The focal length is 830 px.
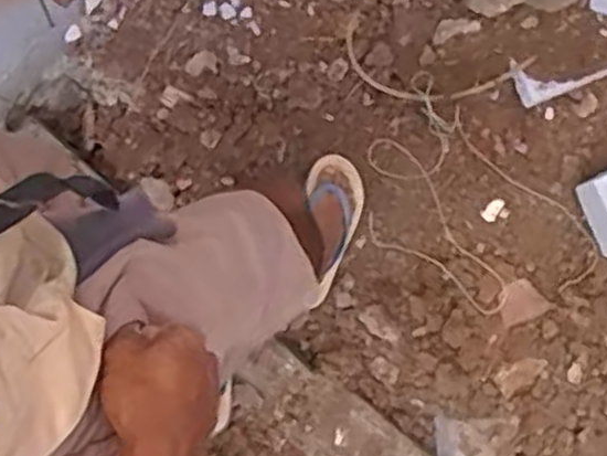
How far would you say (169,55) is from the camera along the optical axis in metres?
1.519

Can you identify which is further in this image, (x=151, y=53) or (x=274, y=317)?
(x=151, y=53)

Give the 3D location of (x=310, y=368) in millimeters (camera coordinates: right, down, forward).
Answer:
(14, 254, 1513)

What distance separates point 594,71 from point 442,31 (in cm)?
26.9

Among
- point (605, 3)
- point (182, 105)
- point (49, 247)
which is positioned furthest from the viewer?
point (182, 105)

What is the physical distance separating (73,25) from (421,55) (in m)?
0.629

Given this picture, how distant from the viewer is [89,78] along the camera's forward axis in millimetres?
1588

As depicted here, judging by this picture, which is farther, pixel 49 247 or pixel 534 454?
pixel 534 454

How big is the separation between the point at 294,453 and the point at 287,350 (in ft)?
0.586

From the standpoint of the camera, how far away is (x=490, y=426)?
4.739 feet

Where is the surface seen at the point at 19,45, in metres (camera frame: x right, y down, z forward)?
(-0.475, -0.306, 1.405)

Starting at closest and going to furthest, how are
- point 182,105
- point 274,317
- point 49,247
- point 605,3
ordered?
1. point 49,247
2. point 274,317
3. point 605,3
4. point 182,105

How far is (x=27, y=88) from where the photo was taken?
154.7cm

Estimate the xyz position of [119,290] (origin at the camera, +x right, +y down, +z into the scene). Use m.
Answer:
(-0.130, 0.044, 0.597)

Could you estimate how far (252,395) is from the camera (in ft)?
4.881

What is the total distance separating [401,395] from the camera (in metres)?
1.495

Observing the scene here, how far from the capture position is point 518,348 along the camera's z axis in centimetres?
144.5

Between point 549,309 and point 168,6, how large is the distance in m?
0.876

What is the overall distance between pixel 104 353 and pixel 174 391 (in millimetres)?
53

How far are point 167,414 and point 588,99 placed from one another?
3.798 feet

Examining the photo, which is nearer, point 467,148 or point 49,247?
point 49,247

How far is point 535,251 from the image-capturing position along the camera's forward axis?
57.80 inches

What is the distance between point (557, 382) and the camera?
144.6 centimetres
